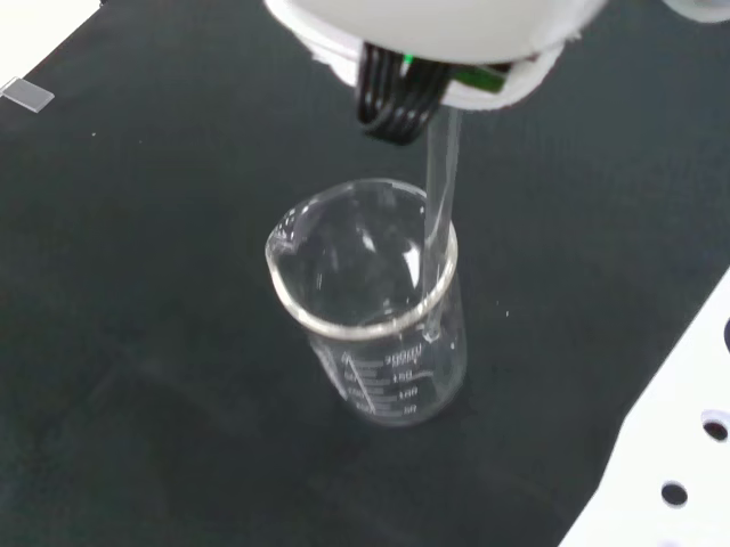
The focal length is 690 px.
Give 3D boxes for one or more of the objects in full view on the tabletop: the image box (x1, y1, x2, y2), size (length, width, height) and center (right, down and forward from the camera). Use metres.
- clear glass beaker: [266, 179, 467, 425], [0.067, 0.062, 0.098], [0.006, 0.019, 0.291] m

